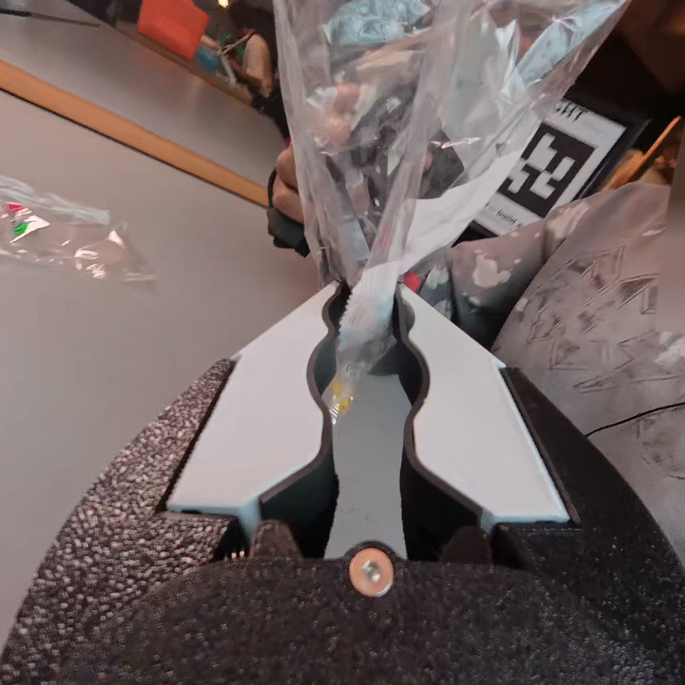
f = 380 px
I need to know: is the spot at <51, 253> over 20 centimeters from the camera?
yep
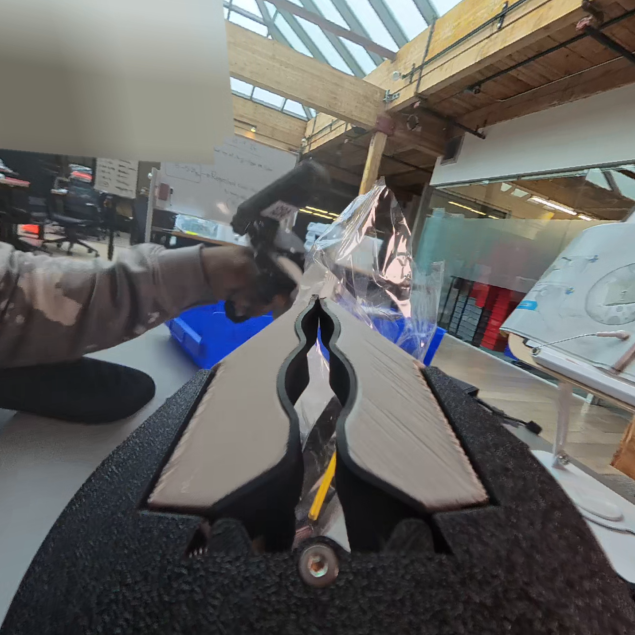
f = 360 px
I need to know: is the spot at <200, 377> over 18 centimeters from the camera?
nope
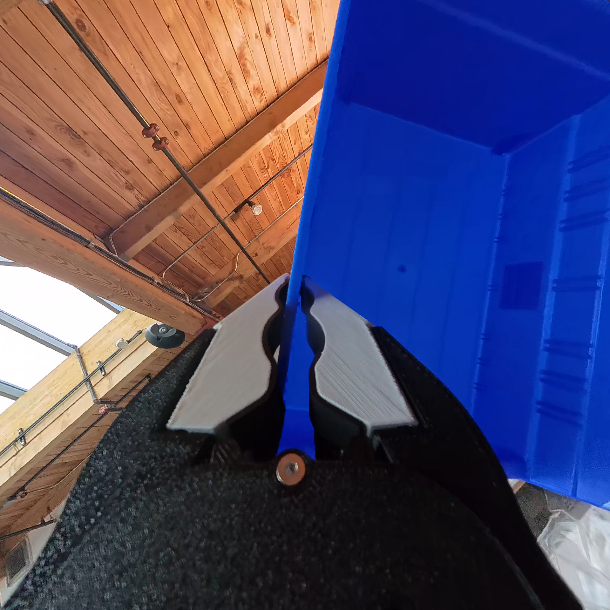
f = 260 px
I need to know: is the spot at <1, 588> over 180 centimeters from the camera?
yep
